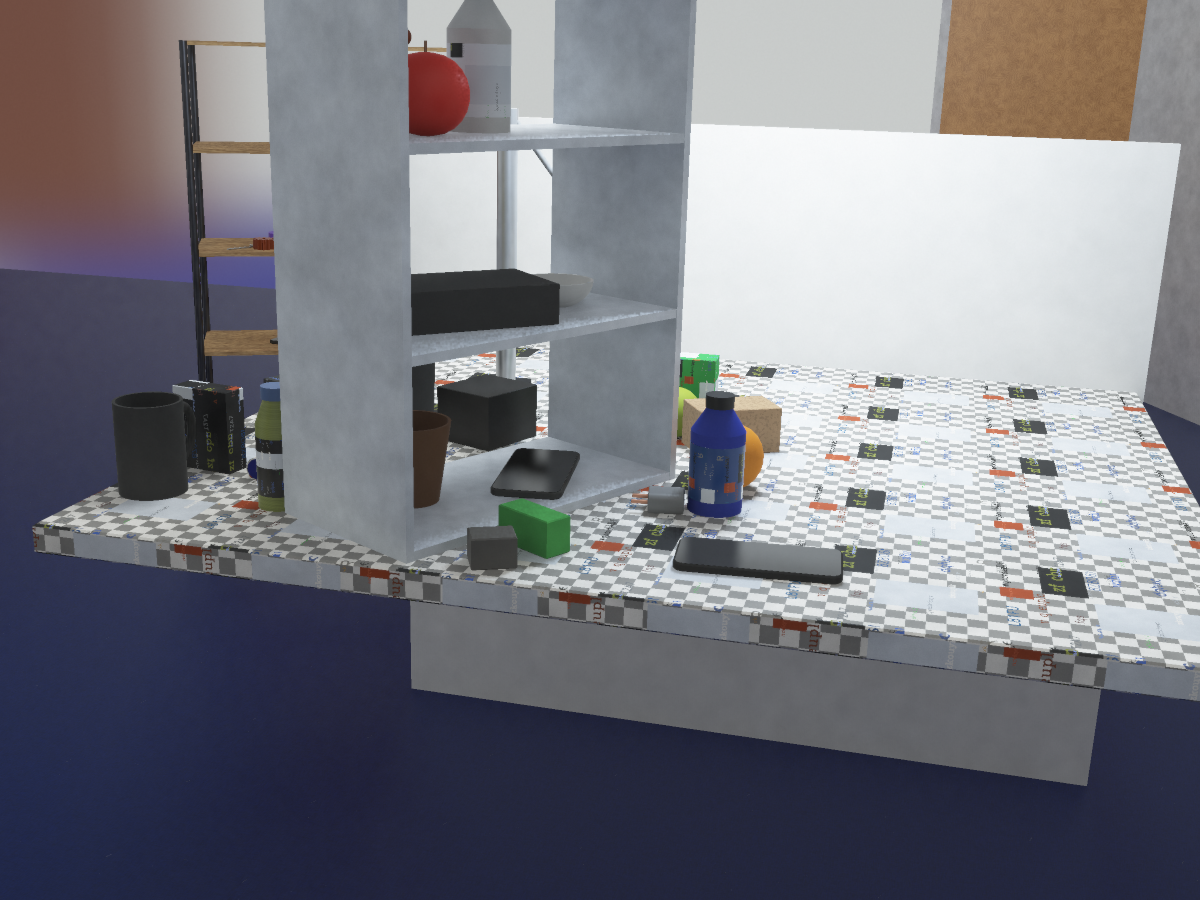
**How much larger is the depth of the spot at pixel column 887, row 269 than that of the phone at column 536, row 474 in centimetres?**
56

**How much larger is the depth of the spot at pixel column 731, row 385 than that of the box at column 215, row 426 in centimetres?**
48

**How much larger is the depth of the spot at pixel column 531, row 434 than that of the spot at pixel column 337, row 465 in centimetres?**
37

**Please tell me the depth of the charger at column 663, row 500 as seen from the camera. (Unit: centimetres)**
138

